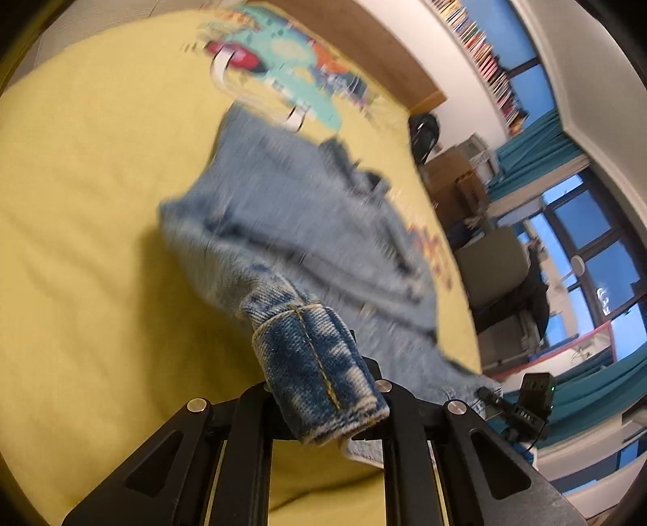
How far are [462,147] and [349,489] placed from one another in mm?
2404

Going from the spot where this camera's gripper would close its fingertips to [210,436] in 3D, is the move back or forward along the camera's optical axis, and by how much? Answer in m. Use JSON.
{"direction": "back", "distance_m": 0.071}

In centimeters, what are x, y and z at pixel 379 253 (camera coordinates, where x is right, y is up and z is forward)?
(9.1, 3.4, 41.0)

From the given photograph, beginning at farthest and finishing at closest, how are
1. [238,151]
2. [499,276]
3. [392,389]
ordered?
[499,276]
[238,151]
[392,389]

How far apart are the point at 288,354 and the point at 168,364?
0.152 meters

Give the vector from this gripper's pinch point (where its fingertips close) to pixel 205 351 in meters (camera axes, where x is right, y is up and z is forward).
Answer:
(-0.100, -0.031, 0.060)

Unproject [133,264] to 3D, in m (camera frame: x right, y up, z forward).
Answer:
(-0.163, 0.008, 0.170)

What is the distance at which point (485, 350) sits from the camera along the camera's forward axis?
1.507 metres

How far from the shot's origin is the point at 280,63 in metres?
0.643

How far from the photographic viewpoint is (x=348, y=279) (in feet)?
1.112

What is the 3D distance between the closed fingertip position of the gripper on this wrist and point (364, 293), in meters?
0.234

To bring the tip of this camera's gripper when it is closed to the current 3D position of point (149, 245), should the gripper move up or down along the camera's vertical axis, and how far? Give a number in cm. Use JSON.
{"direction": "up", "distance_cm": 6.0}

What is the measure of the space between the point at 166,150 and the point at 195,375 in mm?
257

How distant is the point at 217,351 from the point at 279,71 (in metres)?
0.822

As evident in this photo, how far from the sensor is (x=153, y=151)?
0.221 meters

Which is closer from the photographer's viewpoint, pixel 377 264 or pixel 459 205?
pixel 377 264

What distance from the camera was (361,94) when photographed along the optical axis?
3.911 ft

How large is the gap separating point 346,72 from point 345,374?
62.61 inches

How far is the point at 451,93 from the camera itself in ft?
4.711

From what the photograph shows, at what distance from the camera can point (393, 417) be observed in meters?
0.063

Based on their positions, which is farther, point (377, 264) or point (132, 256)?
point (377, 264)

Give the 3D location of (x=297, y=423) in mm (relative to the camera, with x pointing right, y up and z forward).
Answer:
(-8, -42, 62)

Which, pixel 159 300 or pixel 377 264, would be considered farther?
pixel 377 264

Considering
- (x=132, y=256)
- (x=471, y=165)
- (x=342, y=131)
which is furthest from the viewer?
(x=471, y=165)

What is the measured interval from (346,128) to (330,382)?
0.862 m

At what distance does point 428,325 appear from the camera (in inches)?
17.91

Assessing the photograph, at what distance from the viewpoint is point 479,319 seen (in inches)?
50.99
